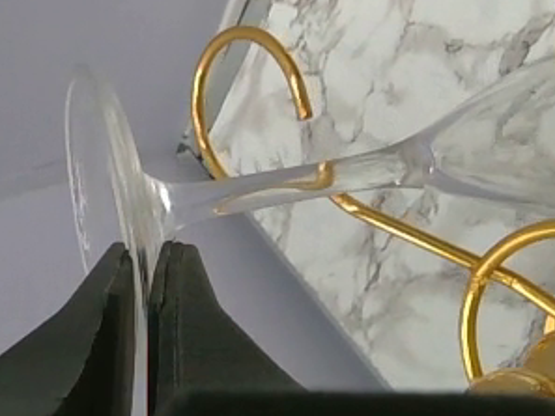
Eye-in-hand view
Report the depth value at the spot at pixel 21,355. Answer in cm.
8.7 cm
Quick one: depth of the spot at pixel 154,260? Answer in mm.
132 mm
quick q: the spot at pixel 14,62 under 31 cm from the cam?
no
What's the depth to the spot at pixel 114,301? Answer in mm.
107 mm
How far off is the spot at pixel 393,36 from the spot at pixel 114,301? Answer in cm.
45.6 cm
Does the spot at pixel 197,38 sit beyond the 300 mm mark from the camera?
yes
